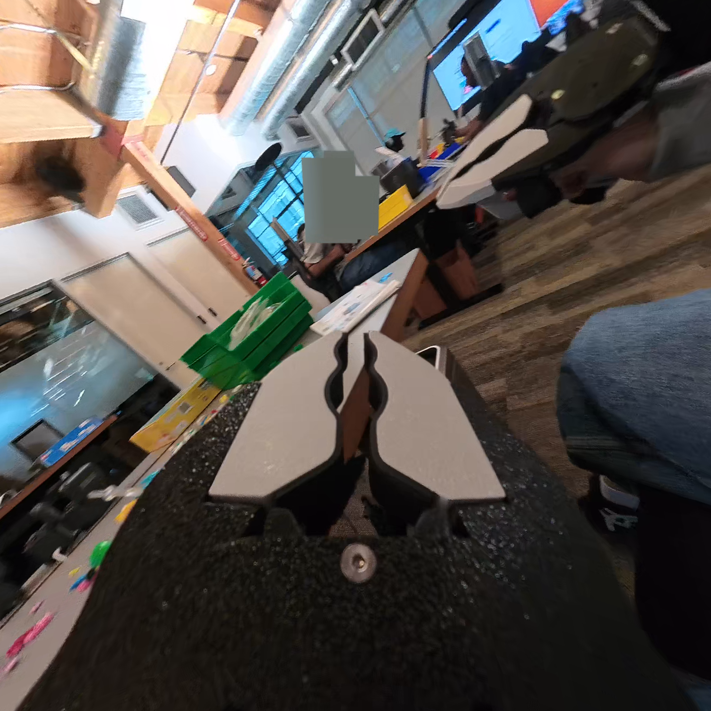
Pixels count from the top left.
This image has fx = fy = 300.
> Can you tell if pixel (472, 506) is more than 0.088 meters away from the camera?
No.
> Depth to pixel (40, 414), please.
Roughly 3.02 meters.
> Taking depth into account, what's the distance between pixel (40, 414) and pixel (587, 500)?
Roughly 4.40 meters.
> which one closer to camera, pixel (41, 176) or pixel (587, 500)?
Pixel (587, 500).
> does pixel (580, 21) sit further than 1 meter away from the lens
Yes.
> what is distance of pixel (59, 182) to the camera
Roughly 3.41 meters.
> Next, the distance between pixel (472, 506) and pixel (580, 21).
Roughly 3.74 meters.
> Find the real distance, not the image one, between pixel (204, 473) and pixel (41, 176).
Roughly 5.14 meters.
